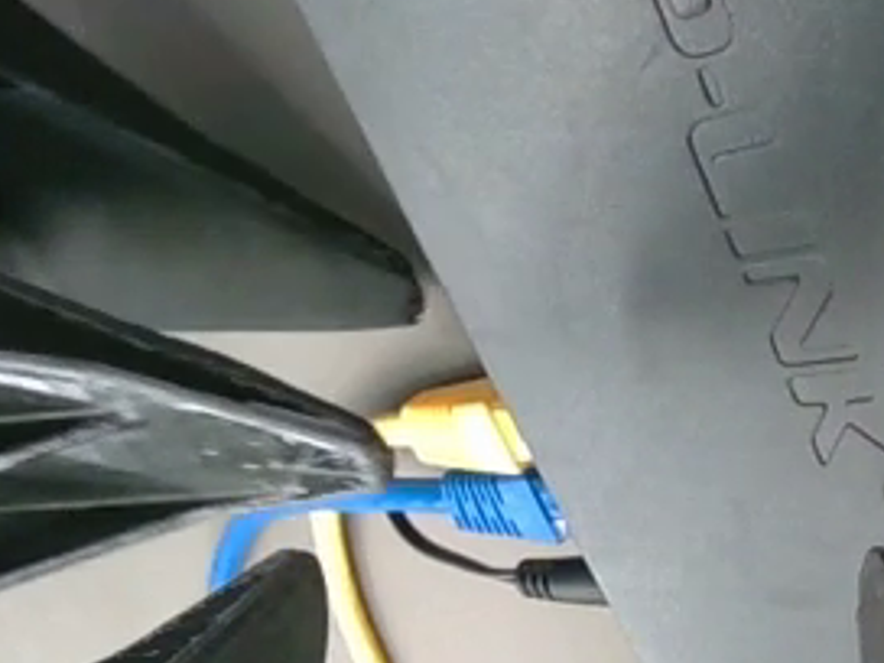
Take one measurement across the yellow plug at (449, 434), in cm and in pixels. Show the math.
Actual size: about 1.4 cm
Opposite edges: (428, 390), (467, 469)
Size in the image = sqrt((467 - 428)^2 + (469 - 390)^2) = 88 px
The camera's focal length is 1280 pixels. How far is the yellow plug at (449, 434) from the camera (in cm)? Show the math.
Depth = focal length * actual size / size in the image = 1280 * 1.4 / 88 = 20.4 cm
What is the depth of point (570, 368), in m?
0.17
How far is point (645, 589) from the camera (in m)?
0.19
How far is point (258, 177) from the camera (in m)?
0.19
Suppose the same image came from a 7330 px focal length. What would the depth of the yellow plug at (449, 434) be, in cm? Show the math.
Depth = focal length * actual size / size in the image = 7330 * 1.4 / 88 = 116.6 cm
